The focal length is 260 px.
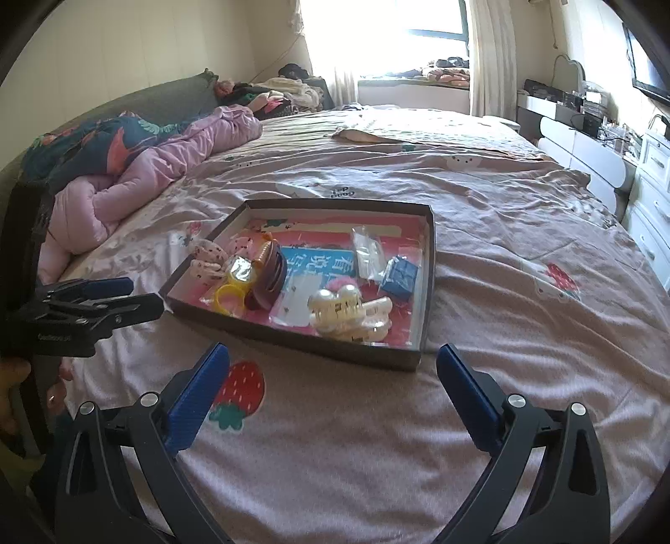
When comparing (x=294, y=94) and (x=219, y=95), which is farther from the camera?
(x=294, y=94)

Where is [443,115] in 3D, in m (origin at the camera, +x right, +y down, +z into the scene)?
(0.628, -0.900, 1.151)

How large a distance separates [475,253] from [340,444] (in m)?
0.261

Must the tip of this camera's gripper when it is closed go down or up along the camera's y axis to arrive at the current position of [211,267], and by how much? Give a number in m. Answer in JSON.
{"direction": "up", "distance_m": 0.046}

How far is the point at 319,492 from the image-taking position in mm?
132

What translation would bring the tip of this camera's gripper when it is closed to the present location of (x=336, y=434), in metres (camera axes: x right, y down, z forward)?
(0.002, 0.083, 0.038)

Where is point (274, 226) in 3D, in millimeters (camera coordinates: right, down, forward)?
(-92, -79, 403)

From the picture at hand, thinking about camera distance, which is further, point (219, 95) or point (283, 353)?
point (219, 95)

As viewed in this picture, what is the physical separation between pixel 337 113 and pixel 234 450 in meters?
1.737

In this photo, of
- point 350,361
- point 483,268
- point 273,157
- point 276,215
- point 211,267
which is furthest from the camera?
point 273,157

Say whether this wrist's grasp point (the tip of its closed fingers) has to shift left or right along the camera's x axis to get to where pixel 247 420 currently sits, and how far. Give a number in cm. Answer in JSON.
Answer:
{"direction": "left", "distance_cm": 7.1}

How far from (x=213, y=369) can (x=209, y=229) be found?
376 mm

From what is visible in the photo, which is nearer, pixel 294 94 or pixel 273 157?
pixel 273 157

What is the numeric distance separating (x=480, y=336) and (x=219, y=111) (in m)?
1.309

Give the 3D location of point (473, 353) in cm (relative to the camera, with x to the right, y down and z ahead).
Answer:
(12.4, 6.9, 19.3)

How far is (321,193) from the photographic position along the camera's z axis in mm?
478

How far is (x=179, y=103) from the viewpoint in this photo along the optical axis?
4.481ft

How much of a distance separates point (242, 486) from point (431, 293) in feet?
0.736

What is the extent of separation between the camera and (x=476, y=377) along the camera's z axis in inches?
3.13

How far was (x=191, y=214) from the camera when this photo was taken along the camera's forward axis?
0.481 m

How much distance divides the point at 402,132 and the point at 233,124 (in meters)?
0.788

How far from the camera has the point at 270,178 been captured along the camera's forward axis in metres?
0.581

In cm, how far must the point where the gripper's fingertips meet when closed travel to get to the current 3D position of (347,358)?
8.8

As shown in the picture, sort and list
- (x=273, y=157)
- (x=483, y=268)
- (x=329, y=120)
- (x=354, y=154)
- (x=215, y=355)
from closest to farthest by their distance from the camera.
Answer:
1. (x=215, y=355)
2. (x=483, y=268)
3. (x=354, y=154)
4. (x=273, y=157)
5. (x=329, y=120)

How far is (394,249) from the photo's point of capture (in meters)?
0.324

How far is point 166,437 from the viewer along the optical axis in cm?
5.5

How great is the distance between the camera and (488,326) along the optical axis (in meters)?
0.217
